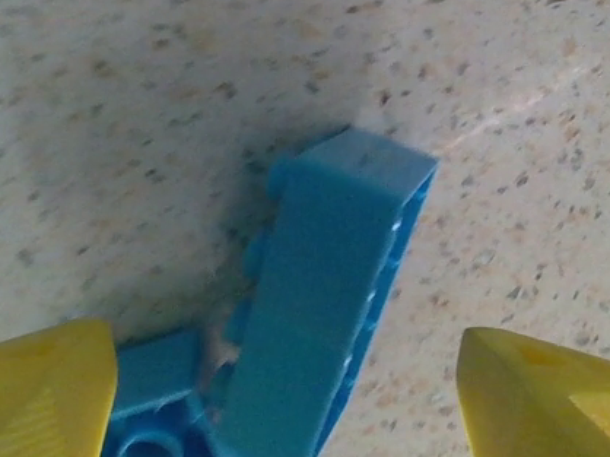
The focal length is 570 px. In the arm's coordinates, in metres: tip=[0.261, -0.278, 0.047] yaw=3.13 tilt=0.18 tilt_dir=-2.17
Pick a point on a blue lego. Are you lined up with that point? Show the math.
Blue lego: pixel (324, 265)
Where the gripper would land: (281, 332)
Error right in the picture ≈ 0.008 m
Error up in the picture ≈ 0.013 m
Picture right, in the arm's axes = (cos(yaw), sin(yaw)) = (cos(3.13), sin(3.13)) = (-1.000, 0.012)
Picture up, in the arm's axes = (-sin(yaw), cos(yaw)) = (-0.012, -1.000)
Move = error right × picture right + error up × picture up = 0.008 × (-1.000, 0.012) + 0.013 × (-0.012, -1.000) = (-0.008, -0.013) m
New position = tip + move = (0.261, -0.278) + (-0.008, -0.013) = (0.253, -0.291) m
Distance to move = √((-0.008)² + (-0.013)²) = 0.015 m
Lined up (within 0.02 m)? 0.015 < 0.02, so yes
